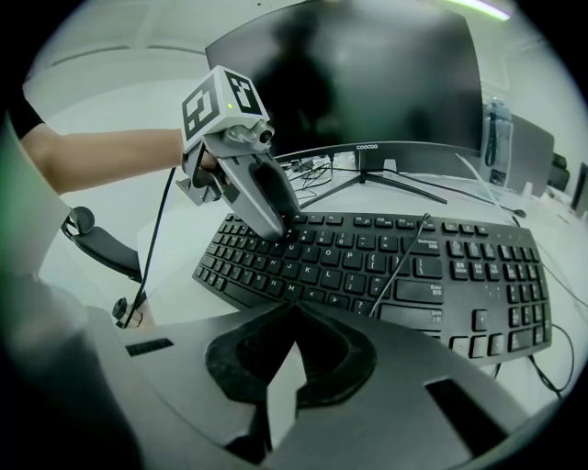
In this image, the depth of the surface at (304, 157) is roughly 11.4 inches.
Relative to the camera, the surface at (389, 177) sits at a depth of 13.4 inches.
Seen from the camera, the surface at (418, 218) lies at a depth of 4.3 inches.
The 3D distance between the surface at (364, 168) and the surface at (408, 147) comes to 5.3 inches.
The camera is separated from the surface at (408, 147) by 8.6 inches.
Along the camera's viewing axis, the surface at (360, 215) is 5.3 inches out.
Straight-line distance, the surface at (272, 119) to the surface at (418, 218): 12.6 inches.
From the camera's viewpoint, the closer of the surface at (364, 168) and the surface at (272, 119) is the surface at (272, 119).
